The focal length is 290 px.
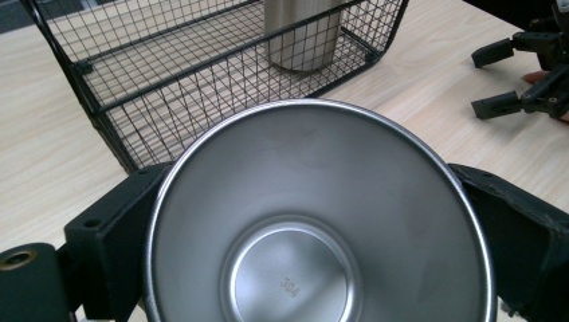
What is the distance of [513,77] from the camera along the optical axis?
372 mm

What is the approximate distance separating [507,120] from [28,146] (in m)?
0.503

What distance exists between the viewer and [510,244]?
0.068m

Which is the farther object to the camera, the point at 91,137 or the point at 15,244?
the point at 91,137

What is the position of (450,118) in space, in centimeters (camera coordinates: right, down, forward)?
(18.6, -4.8, 32.6)

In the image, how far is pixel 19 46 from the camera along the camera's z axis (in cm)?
35.8

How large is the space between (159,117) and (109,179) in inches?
3.15

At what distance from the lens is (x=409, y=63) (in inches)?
14.86

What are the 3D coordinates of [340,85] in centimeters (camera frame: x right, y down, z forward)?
(6.6, -9.0, 34.5)

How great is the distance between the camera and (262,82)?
339 millimetres

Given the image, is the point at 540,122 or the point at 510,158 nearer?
the point at 510,158

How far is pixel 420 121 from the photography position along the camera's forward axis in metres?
0.321

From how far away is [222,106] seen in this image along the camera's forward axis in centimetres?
31.6

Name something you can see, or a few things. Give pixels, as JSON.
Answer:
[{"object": "cup", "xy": [316, 222]}]

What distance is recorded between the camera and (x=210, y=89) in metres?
0.331

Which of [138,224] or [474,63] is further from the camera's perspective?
[474,63]

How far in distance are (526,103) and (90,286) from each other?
36.4cm

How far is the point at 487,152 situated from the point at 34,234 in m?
0.423
